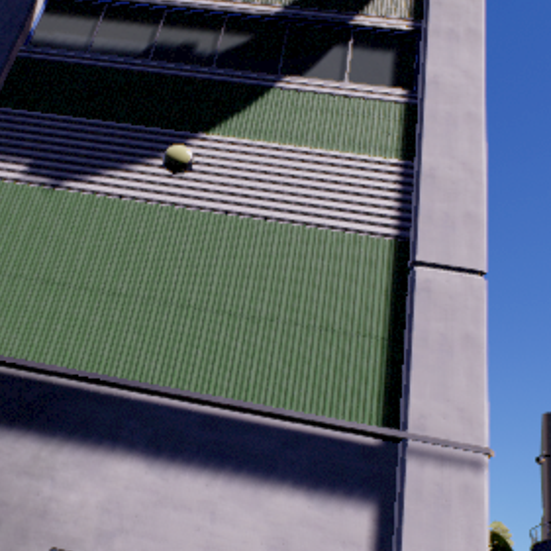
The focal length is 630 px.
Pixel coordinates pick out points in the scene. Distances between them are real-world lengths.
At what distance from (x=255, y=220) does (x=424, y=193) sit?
8.20 feet

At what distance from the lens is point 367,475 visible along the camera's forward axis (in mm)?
7790

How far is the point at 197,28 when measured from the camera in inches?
460

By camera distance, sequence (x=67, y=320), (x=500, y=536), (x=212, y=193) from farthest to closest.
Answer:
(x=500, y=536), (x=212, y=193), (x=67, y=320)

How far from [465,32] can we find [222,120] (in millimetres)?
4511

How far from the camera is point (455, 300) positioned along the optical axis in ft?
29.1

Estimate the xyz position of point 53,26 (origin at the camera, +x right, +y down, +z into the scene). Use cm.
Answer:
(-417, -467, 1146)

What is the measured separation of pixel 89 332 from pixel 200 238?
7.12 ft

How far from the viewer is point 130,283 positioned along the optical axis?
8.78 meters

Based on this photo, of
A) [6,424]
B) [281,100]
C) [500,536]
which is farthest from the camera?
[500,536]

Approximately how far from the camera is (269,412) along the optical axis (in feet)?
25.6

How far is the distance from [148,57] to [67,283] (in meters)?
4.80

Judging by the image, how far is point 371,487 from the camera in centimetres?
772

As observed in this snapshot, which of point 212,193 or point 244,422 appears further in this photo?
point 212,193

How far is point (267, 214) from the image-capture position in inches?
377

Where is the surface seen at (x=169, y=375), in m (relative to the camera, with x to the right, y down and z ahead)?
(-1.42, 1.33, 8.16)

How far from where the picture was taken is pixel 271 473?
25.2ft

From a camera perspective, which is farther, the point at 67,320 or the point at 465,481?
the point at 67,320

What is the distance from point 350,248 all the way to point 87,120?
4803 mm

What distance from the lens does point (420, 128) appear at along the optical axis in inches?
410

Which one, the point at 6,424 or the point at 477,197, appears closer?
the point at 6,424

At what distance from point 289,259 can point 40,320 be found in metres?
3.65

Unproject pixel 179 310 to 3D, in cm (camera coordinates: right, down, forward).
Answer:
(-136, 50, 865)
